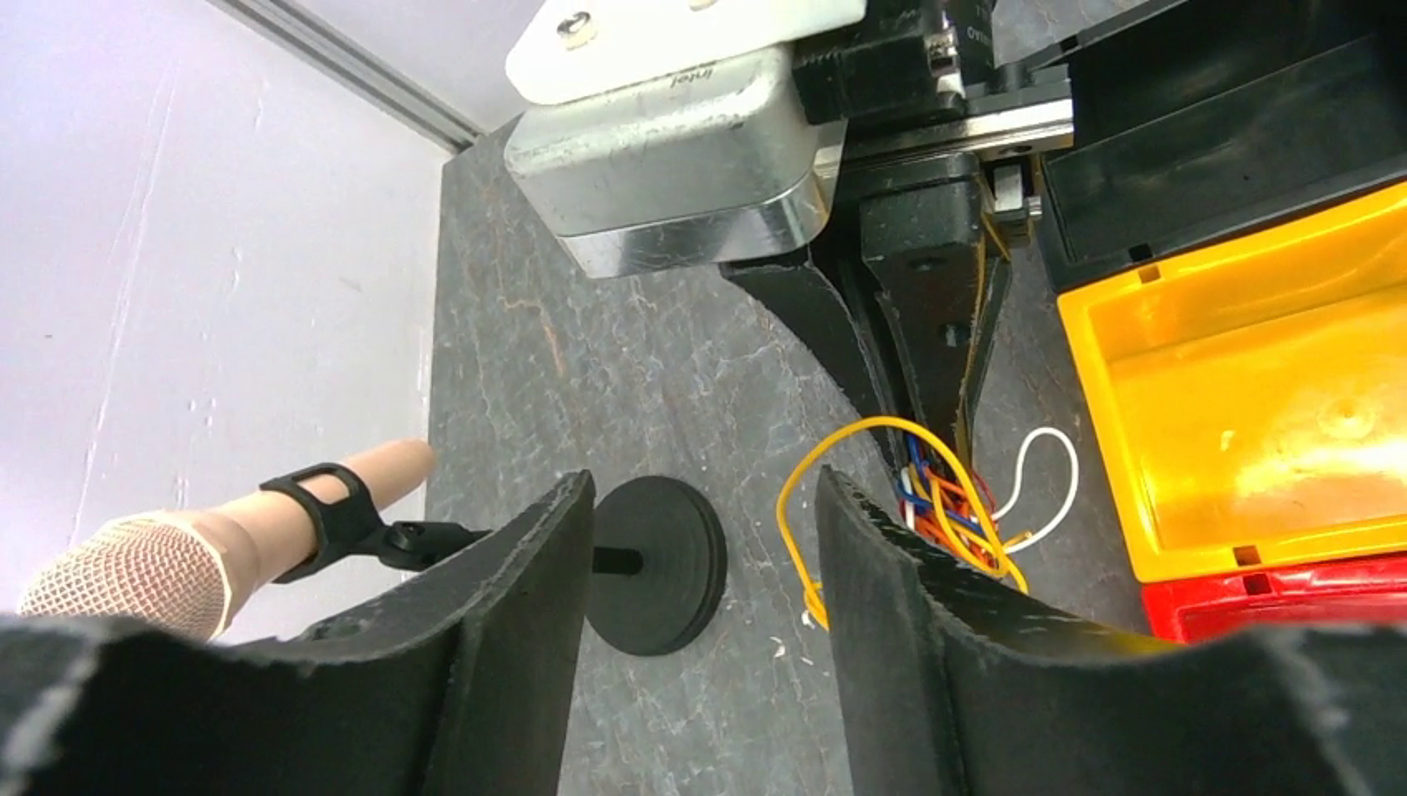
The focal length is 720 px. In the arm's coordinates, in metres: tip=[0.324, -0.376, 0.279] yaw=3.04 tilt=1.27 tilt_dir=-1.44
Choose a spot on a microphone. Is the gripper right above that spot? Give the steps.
Microphone: pixel (168, 567)
Spot straight below the gripper: (1023, 573)
Offset right in the image ≈ -0.179 m
Offset up in the image ≈ -0.009 m
Image right, in the arm's axes = (cos(yaw), sin(yaw)) = (cos(3.04), sin(3.04)) = (-0.995, 0.101)
Image up, in the arm's axes = (-sin(yaw), cos(yaw)) = (-0.101, -0.995)
Move = offset right × image right + offset up × image up = -0.179 × (-0.995, 0.101) + (-0.009) × (-0.101, -0.995) = (0.179, -0.009) m
Goal = tip + move = (0.324, -0.376) + (0.179, -0.009) = (0.503, -0.385) m
Distance to move = √(0.179² + (-0.009)²) = 0.179 m
Lined up (within 0.02 m)? 0.179 ≥ 0.02, so no
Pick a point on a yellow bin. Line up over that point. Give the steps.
Yellow bin: pixel (1238, 340)
Spot straight below the gripper: (1023, 573)
Offset right in the image ≈ 0.107 m
Offset up in the image ≈ 0.098 m
Image right, in the arm's axes = (cos(yaw), sin(yaw)) = (cos(3.04), sin(3.04)) = (-0.995, 0.101)
Image up, in the arm's axes = (-sin(yaw), cos(yaw)) = (-0.101, -0.995)
Move = offset right × image right + offset up × image up = 0.107 × (-0.995, 0.101) + 0.098 × (-0.101, -0.995) = (-0.116, -0.087) m
Goal = tip + move = (0.324, -0.376) + (-0.116, -0.087) = (0.208, -0.463) m
Distance to move = √((-0.116)² + (-0.087)²) = 0.145 m
Lined up to begin with (within 0.02 m)? 0.145 ≥ 0.02, so no
